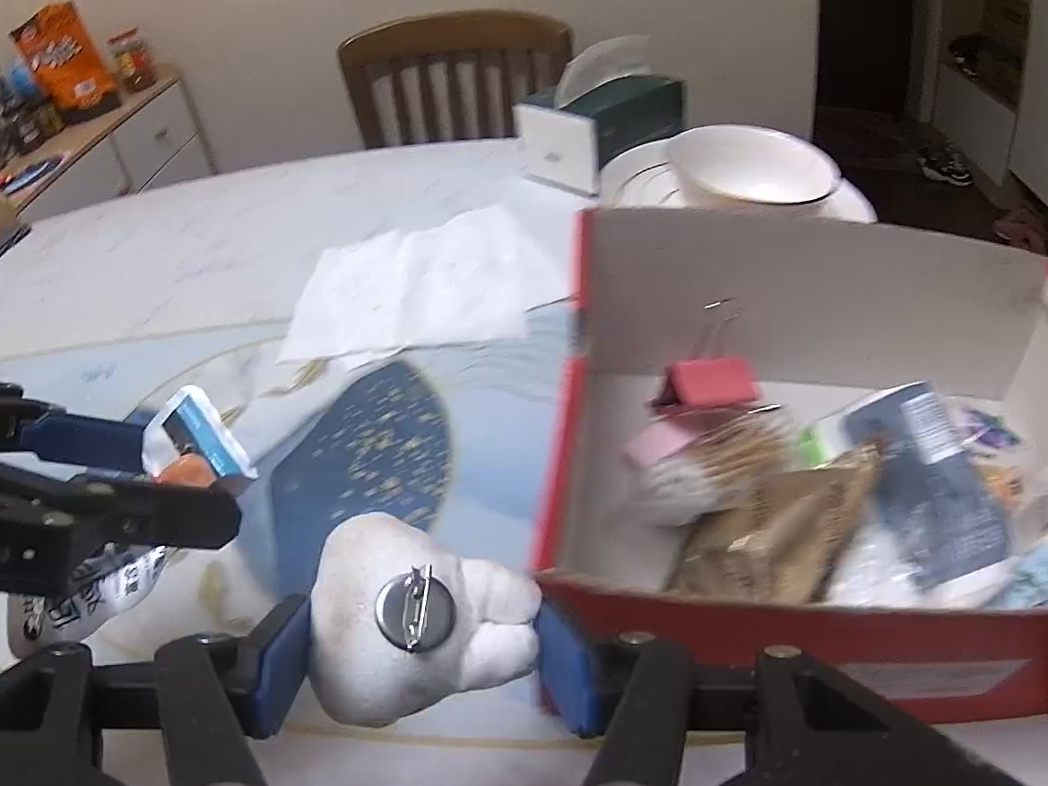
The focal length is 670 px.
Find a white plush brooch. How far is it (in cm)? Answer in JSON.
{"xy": [415, 630], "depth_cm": 13.1}
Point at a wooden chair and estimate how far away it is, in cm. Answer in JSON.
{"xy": [455, 74], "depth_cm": 115.4}
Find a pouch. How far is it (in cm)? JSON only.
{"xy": [101, 585], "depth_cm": 20.8}
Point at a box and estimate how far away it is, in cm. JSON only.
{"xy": [836, 639], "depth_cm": 16.3}
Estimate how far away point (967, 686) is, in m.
0.176
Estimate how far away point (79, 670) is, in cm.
7.8
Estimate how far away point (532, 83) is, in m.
1.103
